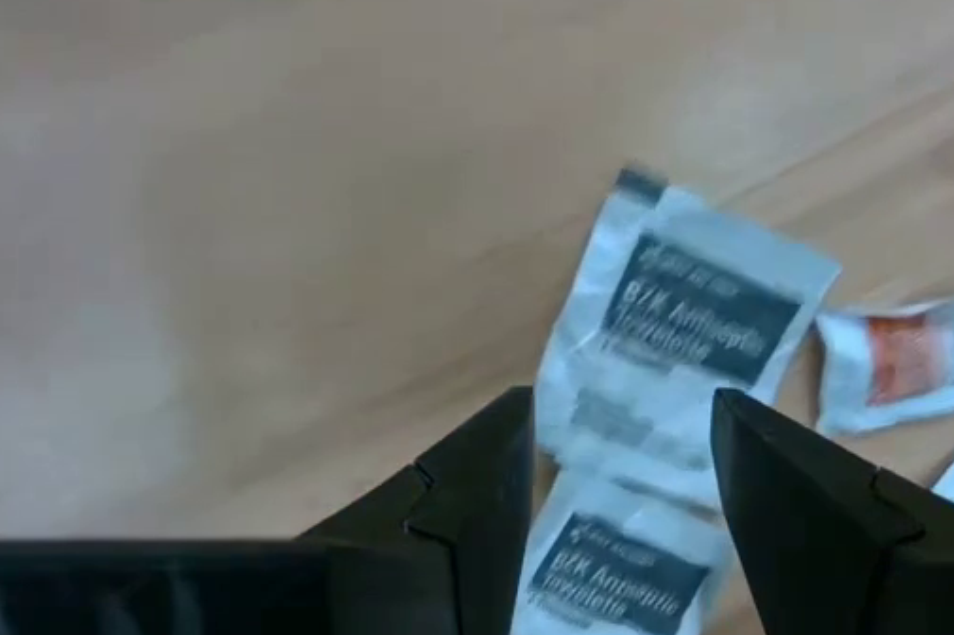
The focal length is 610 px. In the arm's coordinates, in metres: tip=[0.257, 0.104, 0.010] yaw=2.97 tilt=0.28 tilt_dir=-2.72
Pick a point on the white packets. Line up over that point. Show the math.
White packets: pixel (686, 341)
Where the gripper would land: (602, 402)
Offset right in the picture ≈ 0.017 m
Offset up in the picture ≈ 0.012 m
Picture right, in the arm's axes = (cos(yaw), sin(yaw)) = (cos(2.97), sin(2.97)) = (-0.985, 0.171)
Picture up, in the arm's axes = (-sin(yaw), cos(yaw)) = (-0.171, -0.985)
Move = offset right × picture right + offset up × picture up = 0.017 × (-0.985, 0.171) + 0.012 × (-0.171, -0.985) = (-0.019, -0.009) m
New position = tip + move = (0.257, 0.104) + (-0.019, -0.009) = (0.238, 0.095) m
Length of the move = √((-0.019)² + (-0.009)²) = 0.021 m
Lined up already (within 0.02 m)? 0.021 ≥ 0.02, so no
